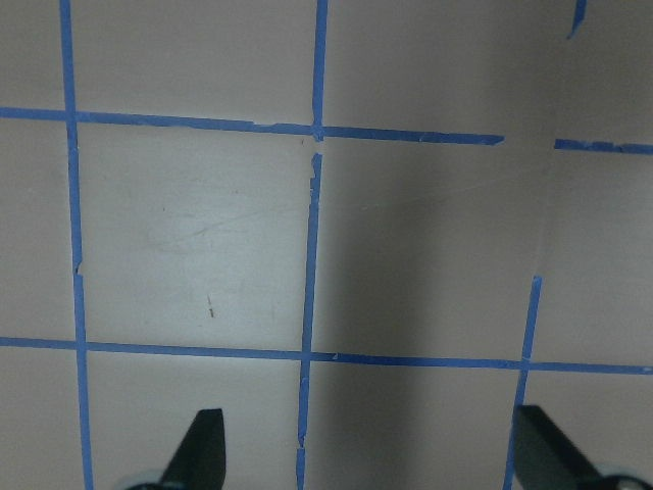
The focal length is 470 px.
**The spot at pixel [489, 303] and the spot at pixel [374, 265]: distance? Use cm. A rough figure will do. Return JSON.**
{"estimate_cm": 13}

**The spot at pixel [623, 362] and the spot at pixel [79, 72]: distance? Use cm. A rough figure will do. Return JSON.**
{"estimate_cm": 64}

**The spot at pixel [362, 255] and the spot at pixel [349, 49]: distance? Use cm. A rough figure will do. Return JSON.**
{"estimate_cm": 20}

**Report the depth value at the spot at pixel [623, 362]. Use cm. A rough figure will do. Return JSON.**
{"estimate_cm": 52}

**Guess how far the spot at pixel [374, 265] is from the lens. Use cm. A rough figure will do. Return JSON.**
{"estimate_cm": 49}

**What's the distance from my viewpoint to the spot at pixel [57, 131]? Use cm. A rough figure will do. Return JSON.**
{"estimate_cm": 46}

